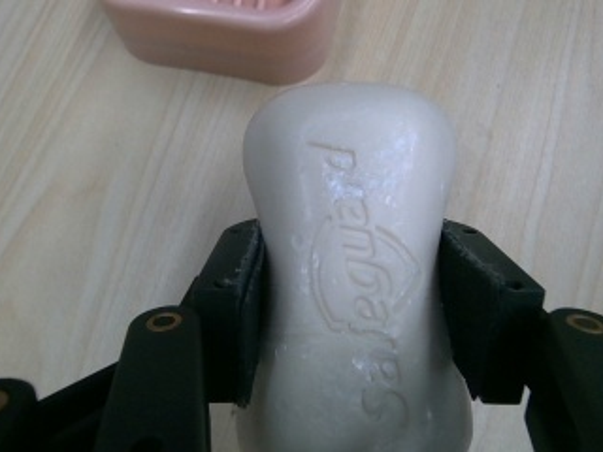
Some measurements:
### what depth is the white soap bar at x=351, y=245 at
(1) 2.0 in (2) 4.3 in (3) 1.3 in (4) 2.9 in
4

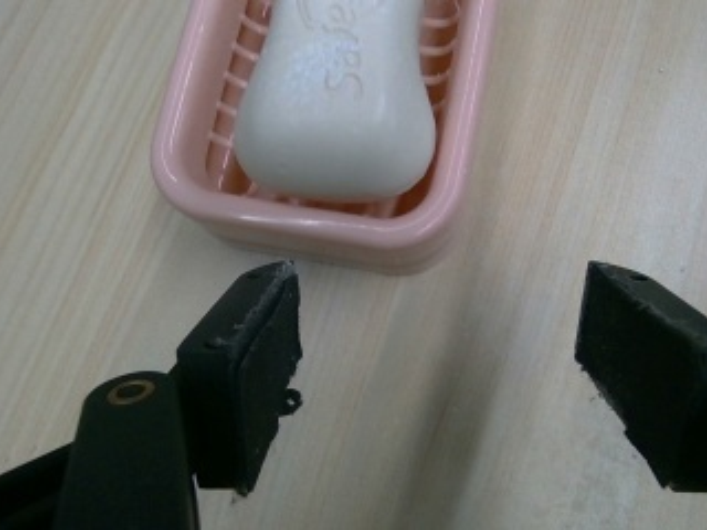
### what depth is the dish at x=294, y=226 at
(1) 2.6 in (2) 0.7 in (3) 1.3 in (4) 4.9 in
4

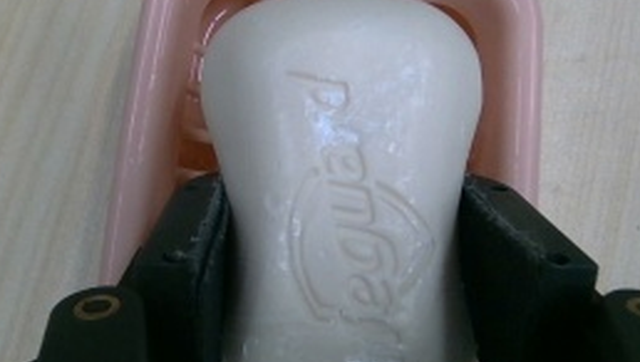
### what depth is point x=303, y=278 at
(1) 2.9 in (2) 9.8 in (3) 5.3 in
1

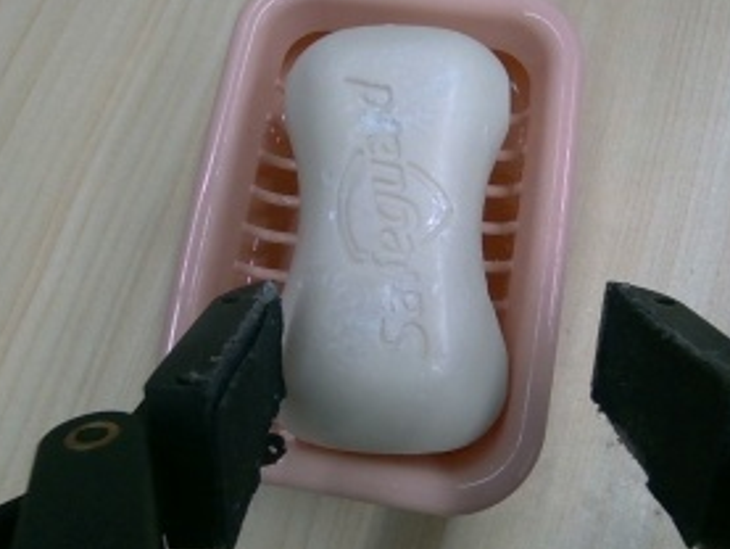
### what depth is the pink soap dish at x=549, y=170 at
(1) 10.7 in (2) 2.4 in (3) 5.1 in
3

